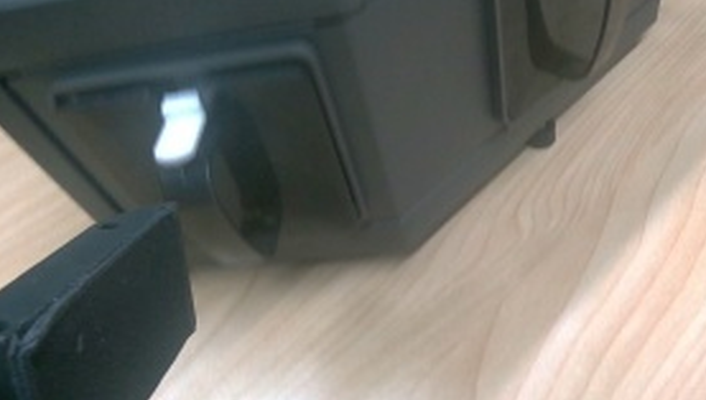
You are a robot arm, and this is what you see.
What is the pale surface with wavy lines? A wood-grain surface
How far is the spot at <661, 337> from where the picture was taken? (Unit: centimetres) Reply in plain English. The depth is 19 cm.
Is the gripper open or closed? Can't tell from this view
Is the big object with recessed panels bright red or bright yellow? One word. Neither
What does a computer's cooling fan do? It moves air to carry heat away from the computer's parts.
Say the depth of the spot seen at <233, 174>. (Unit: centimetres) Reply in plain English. Depth: 17 cm.
